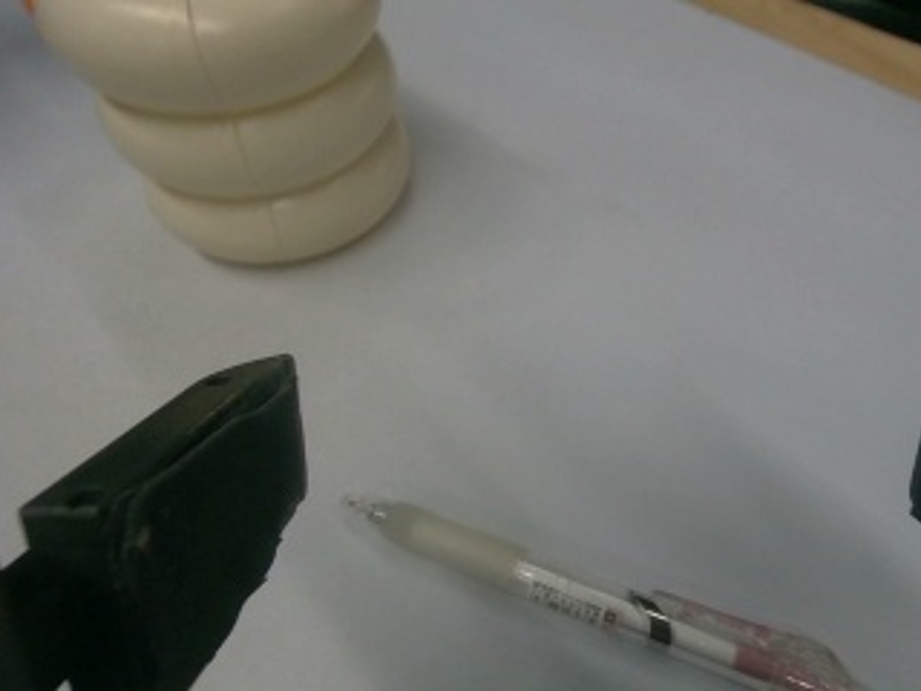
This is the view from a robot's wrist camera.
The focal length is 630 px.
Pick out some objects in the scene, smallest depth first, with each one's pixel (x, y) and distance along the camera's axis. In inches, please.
- clear ballpoint pen: [743, 652]; 6.0 in
- cream plastic ringed object: [162, 56]; 6.7 in
- cream plastic ringed object: [315, 136]; 8.0 in
- cream plastic ringed object: [346, 205]; 9.1 in

